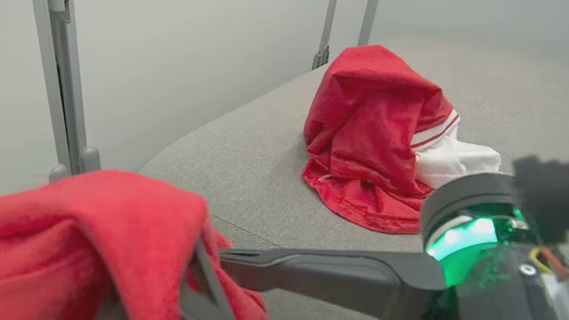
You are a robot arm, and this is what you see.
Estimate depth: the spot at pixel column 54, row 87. approximately 65 centimeters
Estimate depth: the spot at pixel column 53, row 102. approximately 66 centimeters
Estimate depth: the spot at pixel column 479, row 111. approximately 74 centimeters
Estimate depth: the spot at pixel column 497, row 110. approximately 76 centimeters
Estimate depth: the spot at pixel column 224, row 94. approximately 115 centimeters
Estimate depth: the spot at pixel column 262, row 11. approximately 119 centimeters
